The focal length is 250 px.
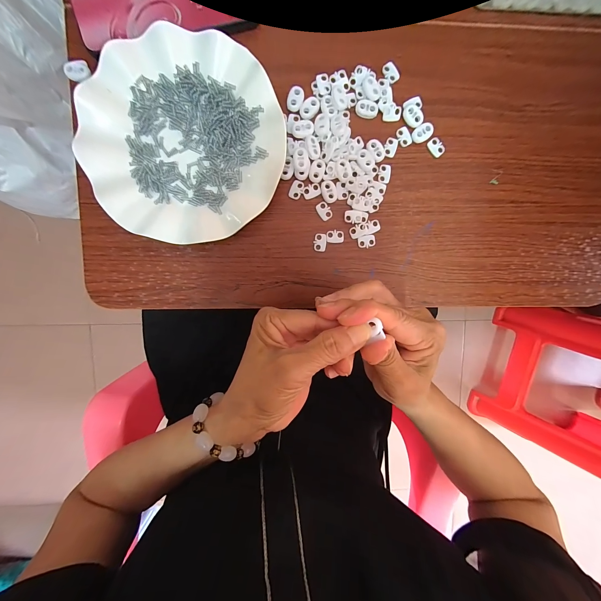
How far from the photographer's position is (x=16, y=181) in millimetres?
483

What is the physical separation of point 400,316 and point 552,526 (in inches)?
11.62

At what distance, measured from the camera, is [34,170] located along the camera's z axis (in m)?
0.48

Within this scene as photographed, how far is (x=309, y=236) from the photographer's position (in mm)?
270

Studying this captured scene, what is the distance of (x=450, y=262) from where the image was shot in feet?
0.92

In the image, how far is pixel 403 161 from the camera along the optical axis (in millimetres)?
268

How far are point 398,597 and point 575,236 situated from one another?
15.09 inches

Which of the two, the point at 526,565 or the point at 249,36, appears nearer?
the point at 526,565

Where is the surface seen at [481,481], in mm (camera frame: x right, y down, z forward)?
(187, 188, 263)

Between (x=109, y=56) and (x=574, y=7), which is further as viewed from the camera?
(x=574, y=7)

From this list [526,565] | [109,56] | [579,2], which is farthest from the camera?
[579,2]

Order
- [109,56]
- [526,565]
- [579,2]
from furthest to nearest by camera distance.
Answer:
[579,2] > [109,56] > [526,565]

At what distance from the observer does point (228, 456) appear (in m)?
0.19

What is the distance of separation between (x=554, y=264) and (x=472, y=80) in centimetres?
21.9

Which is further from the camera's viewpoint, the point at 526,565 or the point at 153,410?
the point at 153,410

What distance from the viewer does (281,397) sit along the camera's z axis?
160 mm

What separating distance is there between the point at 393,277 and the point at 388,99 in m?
0.18

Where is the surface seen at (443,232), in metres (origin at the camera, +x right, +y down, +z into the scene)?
(0.157, -0.074, 0.278)

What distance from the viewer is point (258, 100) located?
24.0 cm

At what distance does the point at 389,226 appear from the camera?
275mm

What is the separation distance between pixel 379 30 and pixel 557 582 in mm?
496

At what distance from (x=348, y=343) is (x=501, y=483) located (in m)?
0.26

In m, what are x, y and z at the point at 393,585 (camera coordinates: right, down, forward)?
(0.061, 0.187, 0.166)
